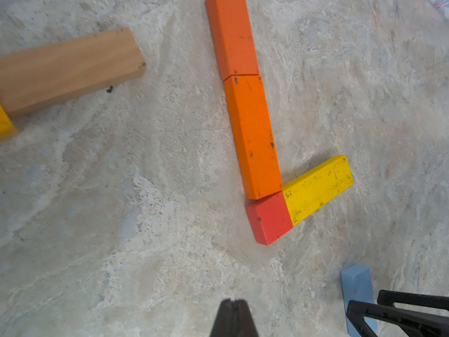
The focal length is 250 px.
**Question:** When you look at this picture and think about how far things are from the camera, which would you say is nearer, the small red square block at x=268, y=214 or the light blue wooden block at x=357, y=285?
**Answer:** the small red square block

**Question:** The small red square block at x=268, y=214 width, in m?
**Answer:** 0.032 meters

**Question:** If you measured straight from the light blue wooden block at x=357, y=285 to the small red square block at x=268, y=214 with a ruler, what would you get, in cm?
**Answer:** 12.8 centimeters

